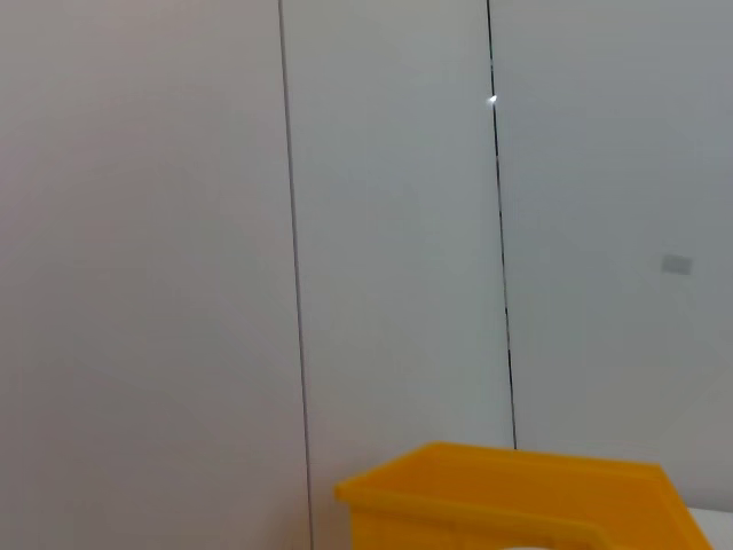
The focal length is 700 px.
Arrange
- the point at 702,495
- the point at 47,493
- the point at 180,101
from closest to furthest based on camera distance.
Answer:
the point at 47,493 < the point at 180,101 < the point at 702,495

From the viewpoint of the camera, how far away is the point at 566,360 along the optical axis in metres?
0.83

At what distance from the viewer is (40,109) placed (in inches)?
14.83

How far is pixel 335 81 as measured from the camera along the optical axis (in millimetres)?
593

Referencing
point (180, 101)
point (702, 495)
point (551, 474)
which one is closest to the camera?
point (180, 101)

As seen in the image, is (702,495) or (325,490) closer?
(325,490)

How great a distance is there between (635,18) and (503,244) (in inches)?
11.32

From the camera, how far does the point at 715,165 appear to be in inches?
28.97

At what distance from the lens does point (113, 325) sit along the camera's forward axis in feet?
1.33

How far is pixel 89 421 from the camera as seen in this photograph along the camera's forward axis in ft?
1.28

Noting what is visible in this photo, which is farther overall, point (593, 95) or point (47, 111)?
point (593, 95)

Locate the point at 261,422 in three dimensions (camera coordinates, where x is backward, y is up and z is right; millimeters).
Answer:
(-501, -104, -69)

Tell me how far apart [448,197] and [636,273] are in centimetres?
22.9

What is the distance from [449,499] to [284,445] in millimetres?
147

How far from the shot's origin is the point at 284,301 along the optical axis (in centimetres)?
52.8

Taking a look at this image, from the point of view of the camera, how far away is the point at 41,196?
0.38 m

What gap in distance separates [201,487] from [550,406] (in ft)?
1.69

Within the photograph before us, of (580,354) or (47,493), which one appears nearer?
(47,493)

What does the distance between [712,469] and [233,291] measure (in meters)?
0.57

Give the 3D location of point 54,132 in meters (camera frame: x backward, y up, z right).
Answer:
(-0.382, 0.079, -0.165)

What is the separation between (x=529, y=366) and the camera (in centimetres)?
85.6

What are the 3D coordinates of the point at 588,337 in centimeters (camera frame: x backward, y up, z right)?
(-81.6, -7.0, 26.7)

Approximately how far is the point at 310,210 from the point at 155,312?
172 millimetres
